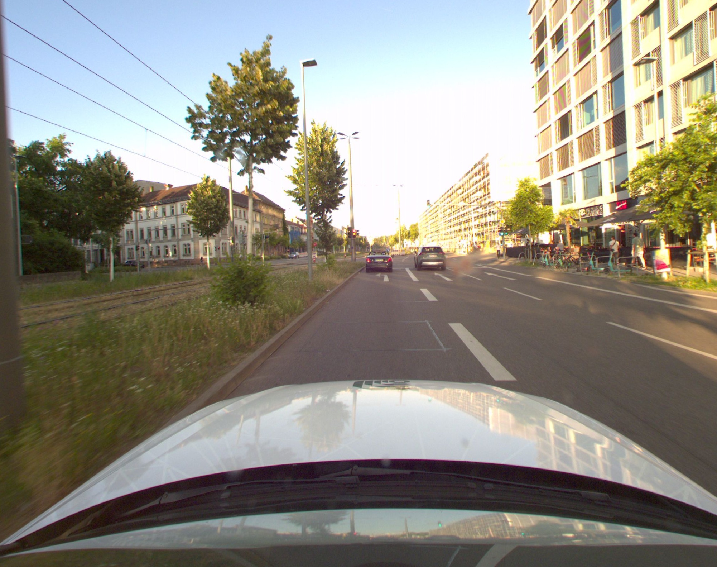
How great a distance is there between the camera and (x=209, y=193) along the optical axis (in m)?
27.5

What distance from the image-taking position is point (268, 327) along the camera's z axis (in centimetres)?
617

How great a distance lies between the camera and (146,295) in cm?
1318

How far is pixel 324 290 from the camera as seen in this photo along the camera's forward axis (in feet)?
36.1

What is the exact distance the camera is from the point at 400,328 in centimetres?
690

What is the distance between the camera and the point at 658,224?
12.3 meters

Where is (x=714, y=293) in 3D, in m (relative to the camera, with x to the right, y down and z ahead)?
(10.80, 0.30, 10.06)

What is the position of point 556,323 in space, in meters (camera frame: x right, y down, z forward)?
(3.84, 0.77, 6.65)

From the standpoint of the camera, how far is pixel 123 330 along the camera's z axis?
5430mm

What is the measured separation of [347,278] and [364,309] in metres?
7.66

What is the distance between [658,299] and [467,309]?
5.72 meters

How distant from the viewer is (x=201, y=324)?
6.39 metres

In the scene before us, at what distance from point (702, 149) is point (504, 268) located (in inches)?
512

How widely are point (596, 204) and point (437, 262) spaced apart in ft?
64.7

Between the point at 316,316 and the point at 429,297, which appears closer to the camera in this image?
the point at 316,316

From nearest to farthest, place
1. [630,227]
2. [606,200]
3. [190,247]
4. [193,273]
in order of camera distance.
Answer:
[193,273] < [630,227] < [606,200] < [190,247]

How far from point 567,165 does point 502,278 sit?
2622cm

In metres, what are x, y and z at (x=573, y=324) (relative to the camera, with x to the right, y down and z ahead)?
(4.15, 0.78, 6.58)

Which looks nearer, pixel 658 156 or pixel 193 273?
pixel 658 156

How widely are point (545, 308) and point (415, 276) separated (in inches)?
393

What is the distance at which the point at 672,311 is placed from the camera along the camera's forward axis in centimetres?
764

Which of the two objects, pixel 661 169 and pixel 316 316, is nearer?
pixel 316 316

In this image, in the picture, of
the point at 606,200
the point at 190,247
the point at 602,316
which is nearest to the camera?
the point at 602,316
